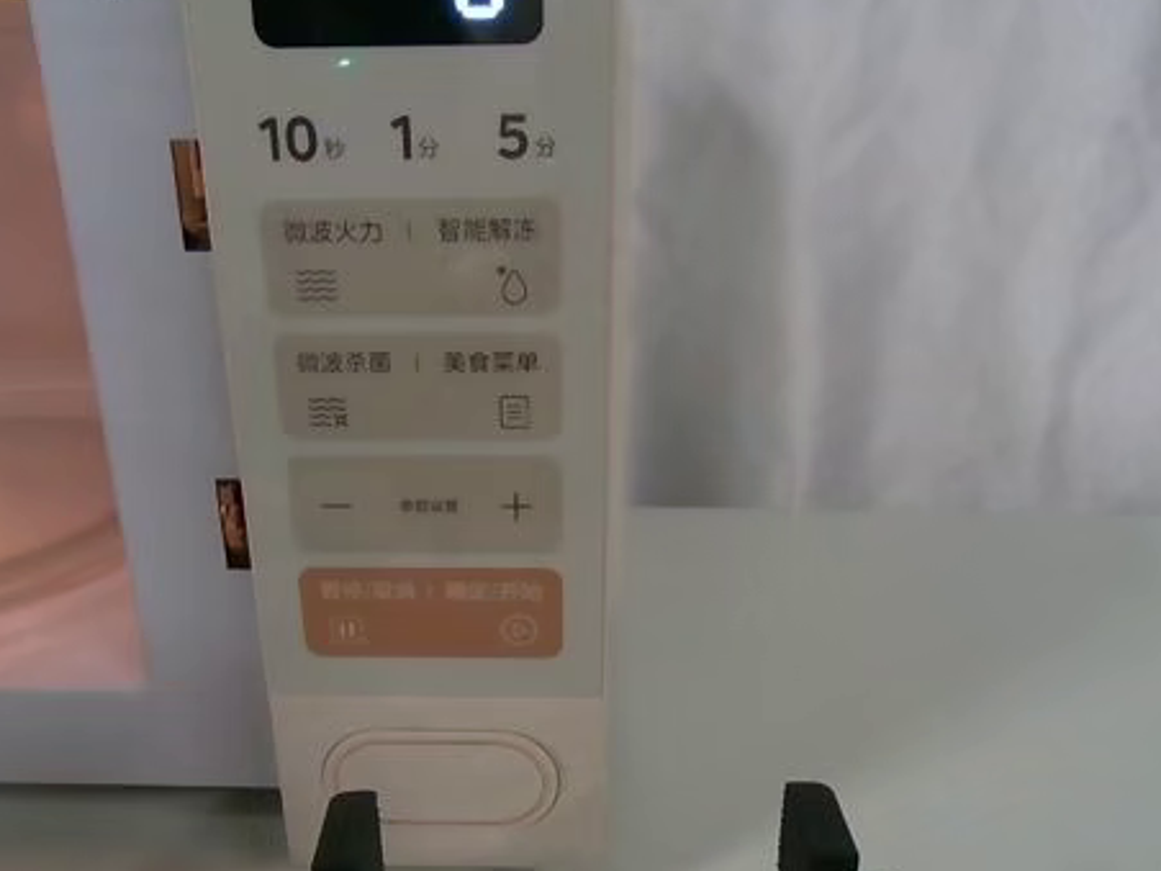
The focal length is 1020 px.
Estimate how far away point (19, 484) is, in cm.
38.9
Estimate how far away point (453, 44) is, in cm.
18.3
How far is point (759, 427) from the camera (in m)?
0.568
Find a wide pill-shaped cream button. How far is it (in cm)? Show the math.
Pixel: (445, 779)
Opposite edges: (322, 779), (556, 779)
Span in the image = 556 - 322 = 234 px
True span ≈ 5.7 cm
Depth = focal length * true span / span in the image = 1020 * 5.7 / 234 = 24.8 cm
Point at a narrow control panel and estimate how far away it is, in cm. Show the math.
Pixel: (401, 322)
Opposite edges: (226, 364), (619, 362)
Span in the image = sqrt((619 - 226)^2 + (364 - 362)^2) = 393 px
True span ≈ 8.0 cm
Depth = focal length * true span / span in the image = 1020 * 8.0 / 393 = 20.8 cm
